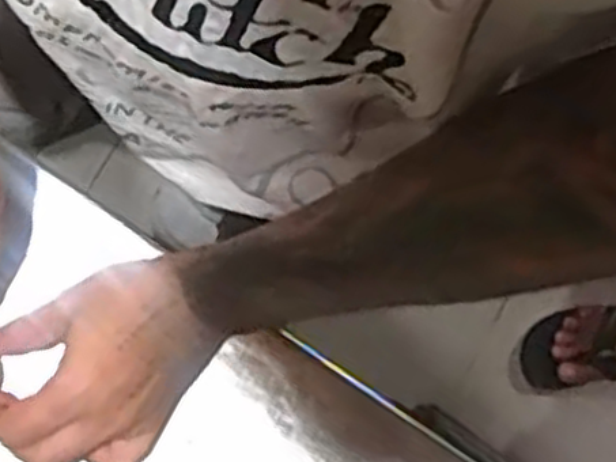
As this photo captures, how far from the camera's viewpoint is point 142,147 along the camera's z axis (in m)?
0.556

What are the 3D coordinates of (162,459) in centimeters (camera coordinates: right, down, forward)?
(-8.6, 13.1, 55.5)

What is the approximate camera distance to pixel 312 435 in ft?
1.869

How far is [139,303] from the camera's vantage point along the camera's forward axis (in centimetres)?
48.8

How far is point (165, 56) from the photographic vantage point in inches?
15.41

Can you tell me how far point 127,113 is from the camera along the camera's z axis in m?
0.511

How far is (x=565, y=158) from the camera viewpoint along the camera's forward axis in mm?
372

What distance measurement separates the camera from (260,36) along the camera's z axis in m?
0.366

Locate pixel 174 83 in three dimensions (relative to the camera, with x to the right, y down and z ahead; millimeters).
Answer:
(-59, -65, 411)

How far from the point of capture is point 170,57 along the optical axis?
0.391 m

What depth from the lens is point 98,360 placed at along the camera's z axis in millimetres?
481
